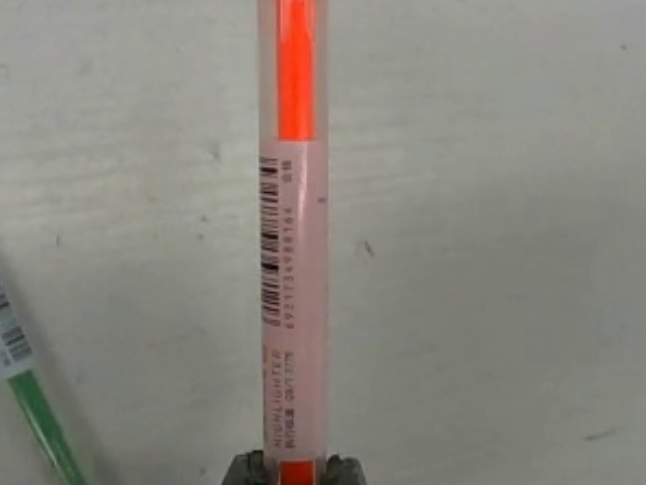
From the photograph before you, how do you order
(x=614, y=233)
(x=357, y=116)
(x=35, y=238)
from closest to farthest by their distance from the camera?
(x=35, y=238) → (x=357, y=116) → (x=614, y=233)

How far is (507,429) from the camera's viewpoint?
20.9 centimetres

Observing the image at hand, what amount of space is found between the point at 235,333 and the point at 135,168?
0.136 feet

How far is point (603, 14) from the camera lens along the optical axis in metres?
0.222

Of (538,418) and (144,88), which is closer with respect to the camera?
(144,88)

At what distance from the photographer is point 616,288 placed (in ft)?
0.722

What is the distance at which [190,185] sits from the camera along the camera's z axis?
188 mm

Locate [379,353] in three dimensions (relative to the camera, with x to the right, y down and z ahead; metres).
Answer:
(0.013, 0.026, 0.200)

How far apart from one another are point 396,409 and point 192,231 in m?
0.064

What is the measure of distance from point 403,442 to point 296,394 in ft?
0.283

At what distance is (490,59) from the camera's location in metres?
0.211

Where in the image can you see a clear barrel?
(288, 220)

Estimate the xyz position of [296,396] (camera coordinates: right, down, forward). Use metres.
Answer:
(-0.004, 0.022, 0.122)

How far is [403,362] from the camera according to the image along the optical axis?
201mm

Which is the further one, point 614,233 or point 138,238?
point 614,233

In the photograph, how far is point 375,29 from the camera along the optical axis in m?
0.202

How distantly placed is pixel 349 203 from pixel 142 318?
2.11 inches

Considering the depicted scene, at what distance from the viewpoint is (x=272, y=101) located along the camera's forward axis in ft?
0.380
